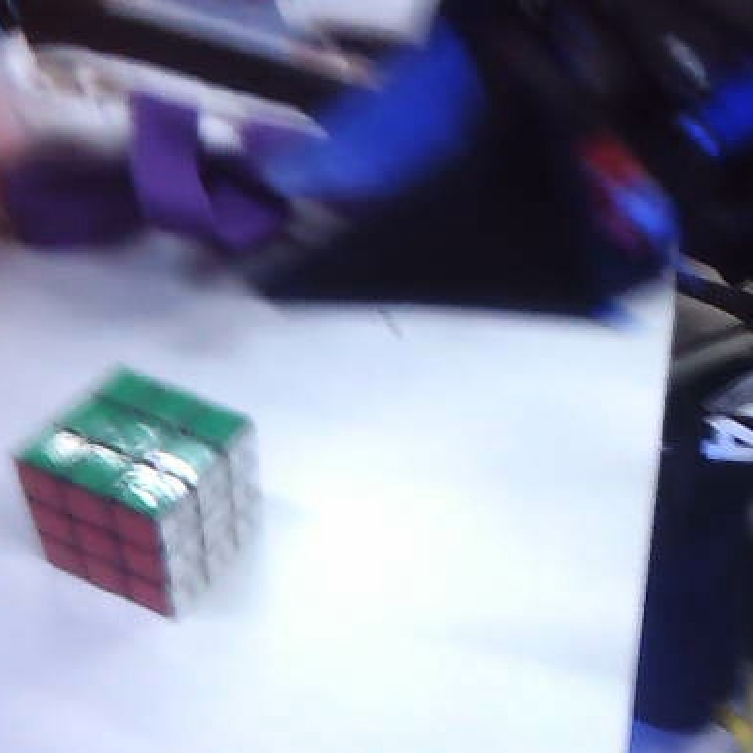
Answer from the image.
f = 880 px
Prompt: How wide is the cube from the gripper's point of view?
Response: About 3.4 inches

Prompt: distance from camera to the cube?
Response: About 11.5 inches

